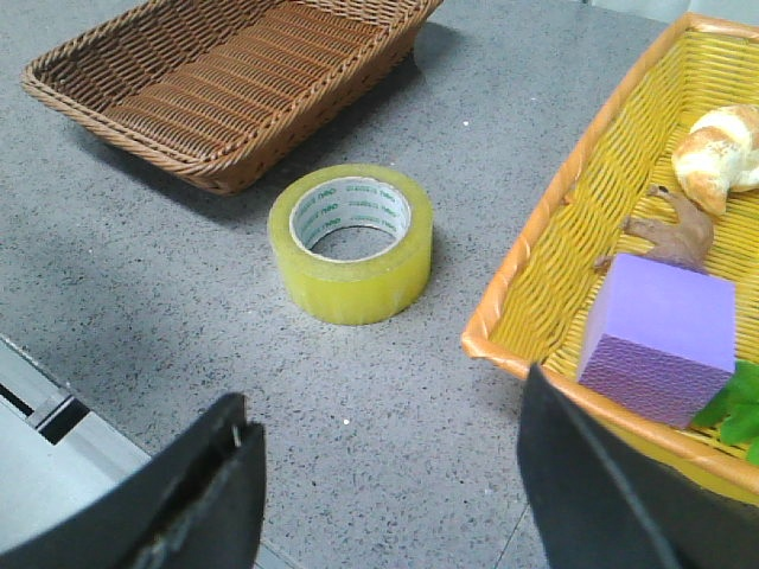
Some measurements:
1. How far am I from the brown toy located at (681, 243), measured at the fingertips? In cm, please. Return JSON.
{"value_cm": 31.8}
2. Along the tool's pointing axis, how far past the tip is the purple block located at (659, 331)? In cm, please. Return JSON.
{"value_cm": 16.2}
3. 60 cm forward along the gripper axis — would that still leave it short of the croissant located at (715, 160)? Return JSON.
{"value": false}
4. I need to line up with the purple block located at (659, 331). How far sideways? In cm, please. Return JSON. Count right as positive.
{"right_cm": 13.5}
5. Fingertips to the tape located at (362, 291): how far? In cm, please. Return JSON.
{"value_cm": 25.1}
6. left shift needed to align gripper with the croissant located at (715, 160)? Return JSON.
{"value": false}
